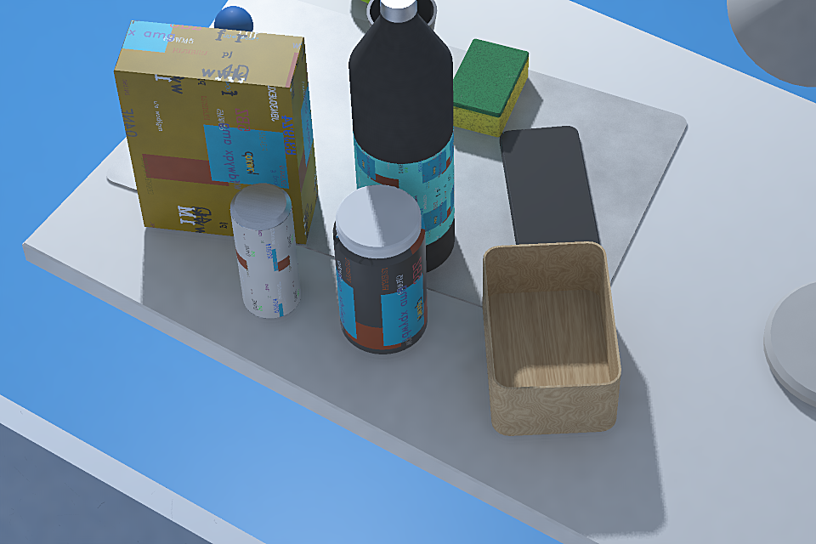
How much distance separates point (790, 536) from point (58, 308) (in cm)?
159.4

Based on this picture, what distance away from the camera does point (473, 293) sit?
1835mm

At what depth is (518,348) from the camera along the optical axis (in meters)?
1.792

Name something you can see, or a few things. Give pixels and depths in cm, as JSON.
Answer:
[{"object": "phone", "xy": [547, 186], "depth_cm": 190.2}, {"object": "sponge", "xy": [488, 86], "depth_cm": 194.9}]

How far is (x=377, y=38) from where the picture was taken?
1.655 metres

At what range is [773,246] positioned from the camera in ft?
6.118

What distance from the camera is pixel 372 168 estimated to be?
1747mm

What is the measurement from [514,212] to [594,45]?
0.244 m

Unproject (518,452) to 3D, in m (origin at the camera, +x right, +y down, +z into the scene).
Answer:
(0.094, 0.155, 1.730)

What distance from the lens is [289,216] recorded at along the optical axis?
1.735m

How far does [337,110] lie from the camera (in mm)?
1981

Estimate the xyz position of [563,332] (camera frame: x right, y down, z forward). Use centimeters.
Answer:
(13.9, 5.4, 180.1)

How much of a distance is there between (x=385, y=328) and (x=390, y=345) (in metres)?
0.026

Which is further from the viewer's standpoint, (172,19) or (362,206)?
(172,19)

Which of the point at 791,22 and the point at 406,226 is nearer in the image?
the point at 791,22

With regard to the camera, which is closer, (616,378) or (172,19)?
(616,378)

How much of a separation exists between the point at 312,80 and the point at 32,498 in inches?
23.66

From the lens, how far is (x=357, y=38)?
2.043 meters
